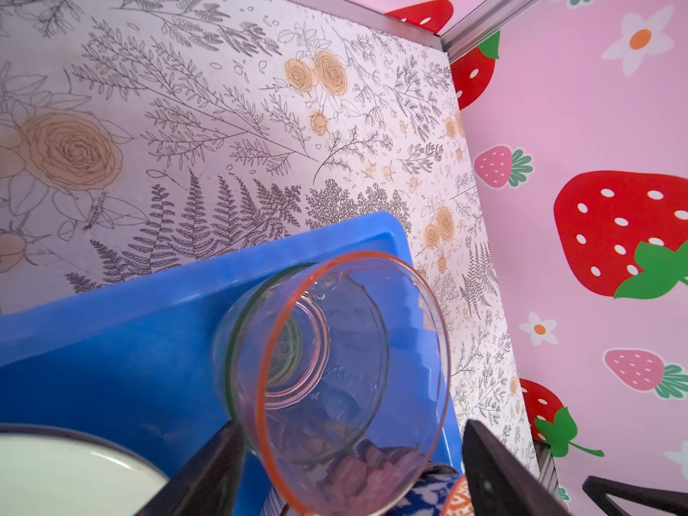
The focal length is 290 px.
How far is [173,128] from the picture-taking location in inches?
7.68

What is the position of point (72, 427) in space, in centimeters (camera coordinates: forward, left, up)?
(14.2, 13.2, -7.7)

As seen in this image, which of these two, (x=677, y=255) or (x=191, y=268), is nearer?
(x=191, y=268)

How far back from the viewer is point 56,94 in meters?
0.162

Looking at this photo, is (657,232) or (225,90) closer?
(225,90)

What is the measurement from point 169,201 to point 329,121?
0.159m

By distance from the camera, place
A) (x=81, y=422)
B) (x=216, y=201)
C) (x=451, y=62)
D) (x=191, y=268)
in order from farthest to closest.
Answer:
(x=451, y=62) > (x=216, y=201) > (x=81, y=422) > (x=191, y=268)

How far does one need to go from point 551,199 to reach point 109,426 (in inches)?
22.29

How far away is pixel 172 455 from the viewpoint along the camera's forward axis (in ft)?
0.541

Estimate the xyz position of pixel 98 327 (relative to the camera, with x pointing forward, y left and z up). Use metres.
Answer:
(0.085, 0.070, -0.019)

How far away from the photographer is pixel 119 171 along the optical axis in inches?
6.87

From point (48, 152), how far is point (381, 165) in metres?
0.258

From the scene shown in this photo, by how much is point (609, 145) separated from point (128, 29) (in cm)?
53.2

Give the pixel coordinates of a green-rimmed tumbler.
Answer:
[231, 348]

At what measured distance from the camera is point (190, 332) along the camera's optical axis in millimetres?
181

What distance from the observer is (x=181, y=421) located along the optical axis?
17.1 cm

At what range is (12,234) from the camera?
0.145m

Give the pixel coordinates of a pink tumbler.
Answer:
(357, 357)

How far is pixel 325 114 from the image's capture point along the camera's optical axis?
27.9 centimetres
